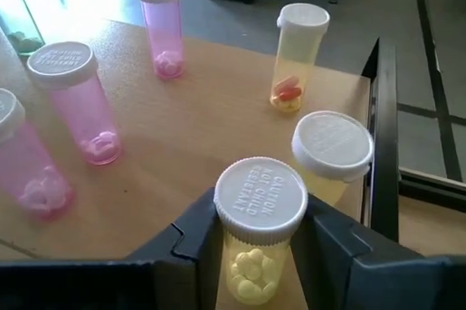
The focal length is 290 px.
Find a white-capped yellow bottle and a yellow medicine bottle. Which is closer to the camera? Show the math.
White-capped yellow bottle: at (303, 19), depth: about 15.3 cm
Yellow medicine bottle: at (259, 191), depth: about 8.2 cm
Comparison: 8.2 < 15.3
Answer: yellow medicine bottle
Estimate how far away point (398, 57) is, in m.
2.104
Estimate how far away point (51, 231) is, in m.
0.137
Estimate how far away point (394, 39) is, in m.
2.273
